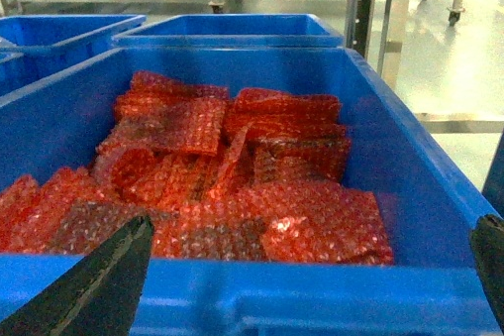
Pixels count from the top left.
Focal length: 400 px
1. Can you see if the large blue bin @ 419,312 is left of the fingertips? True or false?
False
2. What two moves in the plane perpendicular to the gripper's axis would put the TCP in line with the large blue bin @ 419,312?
Right 4.2 cm, down 5.3 cm
